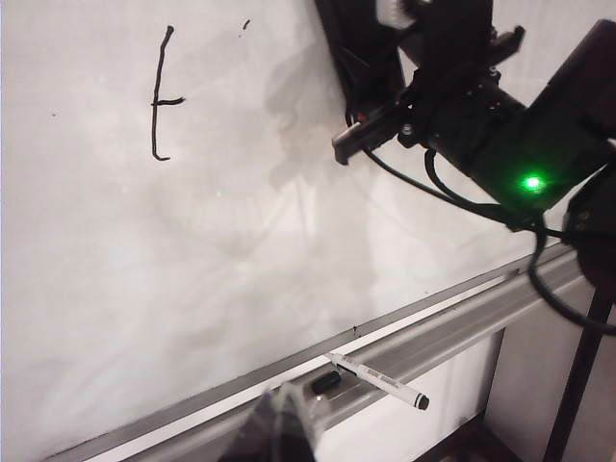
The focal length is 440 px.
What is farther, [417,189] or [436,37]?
[417,189]

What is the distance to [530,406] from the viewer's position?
1.351 meters

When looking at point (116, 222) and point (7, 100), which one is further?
point (116, 222)

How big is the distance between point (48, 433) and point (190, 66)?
302 mm

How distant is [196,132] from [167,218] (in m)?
0.071

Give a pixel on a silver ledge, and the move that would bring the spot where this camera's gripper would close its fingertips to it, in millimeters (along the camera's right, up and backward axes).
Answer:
(462, 323), offset (208, -87, -501)

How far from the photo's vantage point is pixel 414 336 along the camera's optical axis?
0.566m

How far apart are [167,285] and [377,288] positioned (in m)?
0.263

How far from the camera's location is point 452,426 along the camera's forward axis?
1.539 metres

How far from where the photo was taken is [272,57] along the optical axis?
345 millimetres

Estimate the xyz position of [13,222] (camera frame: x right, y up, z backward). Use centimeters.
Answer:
(-19.4, 0.6, -28.1)

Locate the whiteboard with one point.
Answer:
[145, 289]

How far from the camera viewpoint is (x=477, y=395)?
1580 mm

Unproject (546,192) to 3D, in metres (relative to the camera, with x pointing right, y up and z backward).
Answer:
(0.134, 0.023, -0.256)

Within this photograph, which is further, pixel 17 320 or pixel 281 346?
pixel 281 346

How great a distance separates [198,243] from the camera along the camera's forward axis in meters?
0.365

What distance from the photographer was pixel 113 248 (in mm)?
325

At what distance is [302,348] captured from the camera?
0.490 m

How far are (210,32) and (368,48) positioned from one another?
0.384 feet
